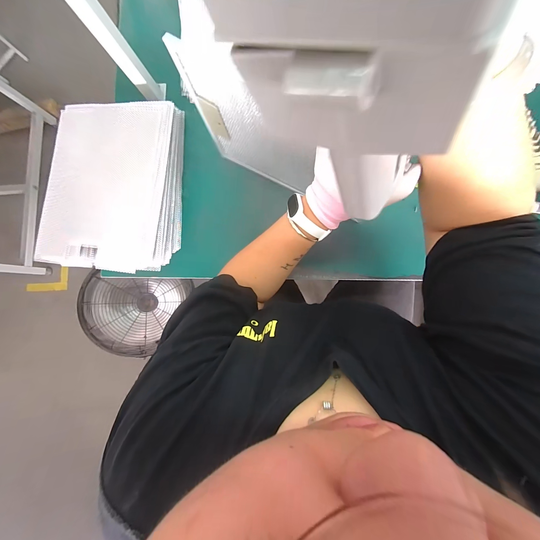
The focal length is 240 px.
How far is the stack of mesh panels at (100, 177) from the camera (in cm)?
52.9
